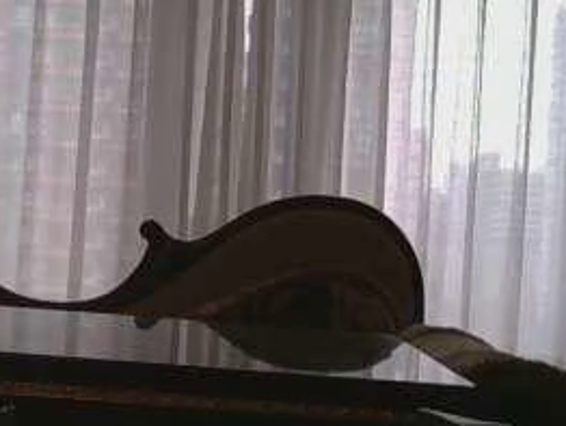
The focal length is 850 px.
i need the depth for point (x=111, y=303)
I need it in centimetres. 243.5 centimetres
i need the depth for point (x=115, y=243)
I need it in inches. 119.8 inches
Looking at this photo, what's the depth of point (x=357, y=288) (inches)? 88.5 inches
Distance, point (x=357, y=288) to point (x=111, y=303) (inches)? 28.4 inches
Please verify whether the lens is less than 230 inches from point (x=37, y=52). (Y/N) Y
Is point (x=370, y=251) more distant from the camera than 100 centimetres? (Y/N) Y
